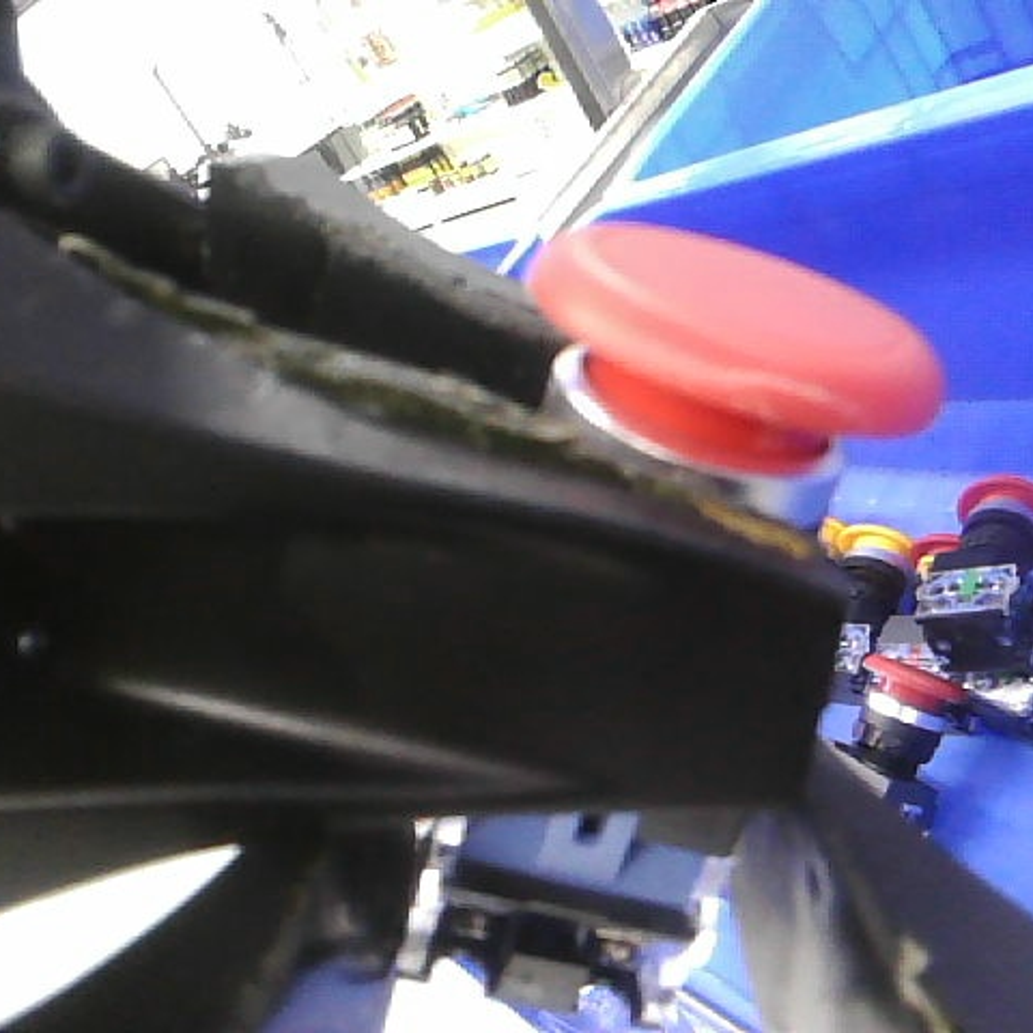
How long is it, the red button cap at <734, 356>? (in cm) 3.8 centimeters.
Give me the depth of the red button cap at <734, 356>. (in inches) 3.5 inches.
